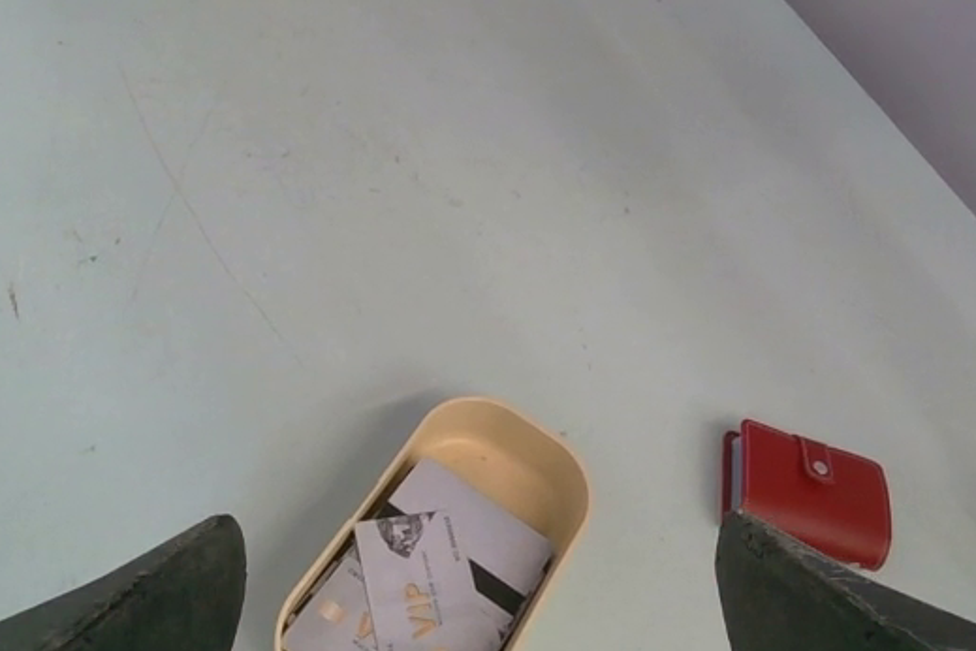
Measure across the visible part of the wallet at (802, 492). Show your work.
True size ≈ 11.0 cm
Edges: (723, 466), (891, 522)
Apparent size = √((891 - 723)² + (522 - 466)²) = 177 px
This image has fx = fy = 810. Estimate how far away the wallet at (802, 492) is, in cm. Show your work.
Distance from the camera = focal length · true size / apparent size = 810 · 11.0 / 177 = 50.3 cm
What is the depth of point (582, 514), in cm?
43.3
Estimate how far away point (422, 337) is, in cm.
49.9
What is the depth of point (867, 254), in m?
0.67
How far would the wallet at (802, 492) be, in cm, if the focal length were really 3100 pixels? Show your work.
Distance from the camera = focal length · true size / apparent size = 3100 · 11.0 / 177 = 192.7 cm
